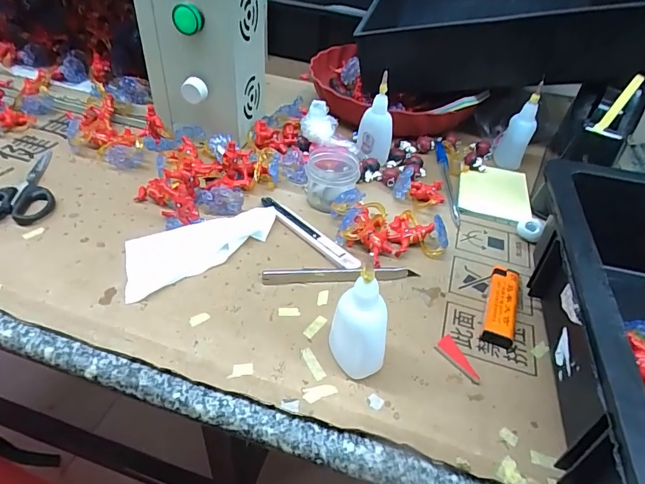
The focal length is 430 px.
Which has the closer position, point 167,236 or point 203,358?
point 203,358

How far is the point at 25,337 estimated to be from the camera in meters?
0.316

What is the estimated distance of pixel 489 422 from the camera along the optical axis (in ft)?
0.924

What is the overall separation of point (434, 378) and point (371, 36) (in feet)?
1.358

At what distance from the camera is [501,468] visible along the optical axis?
0.261 metres

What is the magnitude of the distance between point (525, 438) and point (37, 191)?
0.475m

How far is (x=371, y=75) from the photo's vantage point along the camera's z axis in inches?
21.96

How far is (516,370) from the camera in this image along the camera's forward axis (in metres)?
0.316

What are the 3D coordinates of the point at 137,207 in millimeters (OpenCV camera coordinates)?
(-184, -34, 426)

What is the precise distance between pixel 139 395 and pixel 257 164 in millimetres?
264

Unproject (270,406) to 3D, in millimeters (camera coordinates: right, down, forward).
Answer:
(-35, 109, 285)

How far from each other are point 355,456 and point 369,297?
0.336 feet

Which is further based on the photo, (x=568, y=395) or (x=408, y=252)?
(x=408, y=252)

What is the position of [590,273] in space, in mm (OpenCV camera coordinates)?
(164, 19, 262)

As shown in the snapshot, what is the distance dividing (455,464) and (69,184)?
0.440m

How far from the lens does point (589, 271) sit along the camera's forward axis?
0.864 feet

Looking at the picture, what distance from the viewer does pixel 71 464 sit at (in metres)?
1.026

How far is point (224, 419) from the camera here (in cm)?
28.2

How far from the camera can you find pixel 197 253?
377 millimetres

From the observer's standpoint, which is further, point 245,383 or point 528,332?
point 528,332

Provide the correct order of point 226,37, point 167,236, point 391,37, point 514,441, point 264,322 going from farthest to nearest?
point 226,37
point 391,37
point 167,236
point 264,322
point 514,441

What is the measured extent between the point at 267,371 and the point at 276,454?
59.2cm

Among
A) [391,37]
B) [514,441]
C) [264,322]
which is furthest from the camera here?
[391,37]
